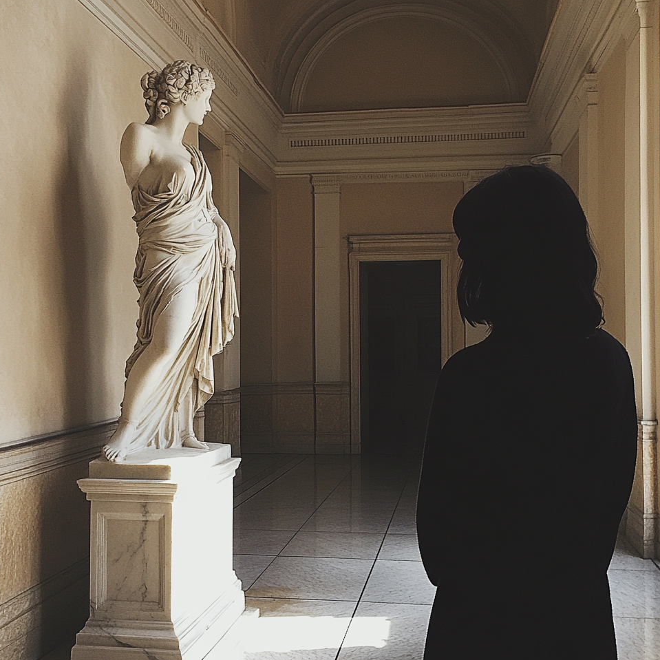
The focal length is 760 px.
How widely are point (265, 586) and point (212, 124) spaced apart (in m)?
5.32

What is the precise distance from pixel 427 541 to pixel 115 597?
2.83 metres

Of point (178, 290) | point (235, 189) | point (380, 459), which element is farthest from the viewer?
point (380, 459)

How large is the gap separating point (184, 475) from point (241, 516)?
11.4ft

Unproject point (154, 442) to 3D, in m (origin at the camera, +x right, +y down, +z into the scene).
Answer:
(-0.99, 0.63, 4.28)

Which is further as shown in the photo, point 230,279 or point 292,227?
point 292,227

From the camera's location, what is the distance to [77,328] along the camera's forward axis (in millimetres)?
4680

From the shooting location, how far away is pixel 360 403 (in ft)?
38.5

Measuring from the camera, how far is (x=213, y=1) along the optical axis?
821cm

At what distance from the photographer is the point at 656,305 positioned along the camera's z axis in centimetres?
557

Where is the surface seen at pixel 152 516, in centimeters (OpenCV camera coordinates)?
(-87, 91, 372)

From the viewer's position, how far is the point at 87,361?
4.79 metres

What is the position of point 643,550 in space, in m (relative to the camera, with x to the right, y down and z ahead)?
(2.31, 1.62, 5.57)

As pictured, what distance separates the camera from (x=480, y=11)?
1110 centimetres

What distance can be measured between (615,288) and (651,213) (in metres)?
1.20

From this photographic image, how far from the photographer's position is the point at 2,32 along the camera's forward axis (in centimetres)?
398

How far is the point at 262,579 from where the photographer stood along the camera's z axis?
5188 mm

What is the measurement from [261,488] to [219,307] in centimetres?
464

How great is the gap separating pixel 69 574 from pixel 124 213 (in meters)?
2.53

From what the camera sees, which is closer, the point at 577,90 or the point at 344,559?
the point at 344,559

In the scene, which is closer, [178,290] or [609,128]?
[178,290]

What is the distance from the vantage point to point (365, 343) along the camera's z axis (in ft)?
40.7

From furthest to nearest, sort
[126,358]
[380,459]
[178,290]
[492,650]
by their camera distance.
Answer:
[380,459] → [126,358] → [178,290] → [492,650]
